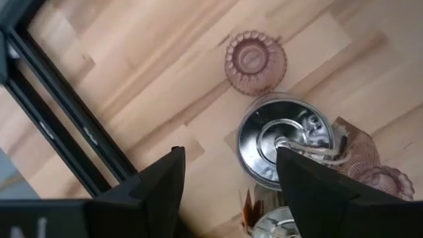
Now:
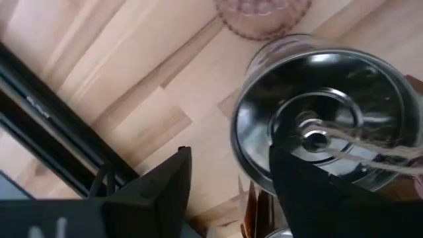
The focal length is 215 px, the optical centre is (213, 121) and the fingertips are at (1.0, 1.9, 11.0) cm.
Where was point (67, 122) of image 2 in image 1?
[110, 148]
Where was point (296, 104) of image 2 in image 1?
[272, 128]
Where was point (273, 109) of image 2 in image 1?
[260, 133]
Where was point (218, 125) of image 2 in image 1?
[224, 154]
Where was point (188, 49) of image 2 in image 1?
[205, 99]
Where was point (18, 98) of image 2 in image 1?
[76, 128]
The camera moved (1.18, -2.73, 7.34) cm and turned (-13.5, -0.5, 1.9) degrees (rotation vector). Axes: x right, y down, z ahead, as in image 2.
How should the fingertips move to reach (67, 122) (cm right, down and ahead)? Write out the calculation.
Match in image 1: (110, 148)
Lens distortion: small
With the camera's turn undone = (110, 148) rotated by (13.5, 0.5, -1.9) degrees = (113, 100)
Shift in x = 113 - 67 = 46 px
Pixels from centre = 113 - 213 = -100 px
Depth = (focal length * move right - pixels from centre * move ahead) / shift = (215 * 1.18 - (-100) * 7.34) / 46 = (253.7 - (-734)) / 46 = 987.7 / 46 = 21.5 cm
Right of the camera ≈ -14.8 cm
Down from the camera ≈ 0.1 cm
From the fingertips = (right, down, depth) - fingertips = (-14.8, 0.1, 21.5) - (1.0, 1.9, 11.0) = (-15.8, -1.8, 10.5) cm
Would closing now pinch that exact spot? no
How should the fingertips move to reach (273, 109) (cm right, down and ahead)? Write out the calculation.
Match in image 1: (260, 133)
Lens distortion: small
With the camera's turn undone = (260, 133) rotated by (13.5, 0.5, -1.9) degrees = (262, 80)
Shift in y = 80 - 109 = -29 px
Pixels from centre = 80 - 121 = -41 px
Depth = (focal length * move down - pixels from centre * move ahead) / shift = (215 * (-2.73) - (-41) * 7.34) / (-29) = (-586.95 - (-300.94)) / (-29) = -286.01 / (-29) = 9.9 cm
Right of the camera = (x - centre x) * depth / focal length = (273 - 213) * 9.9 / 215 = 2.8 cm
Down from the camera = (y - centre y) * depth / focal length = (109 - 121) * 9.9 / 215 = -0.6 cm
From the fingertips = (right, down, depth) - fingertips = (2.8, -0.6, 9.9) - (1.0, 1.9, 11.0) = (1.8, -2.5, -1.1) cm
Would closing now pinch that exact spot? no
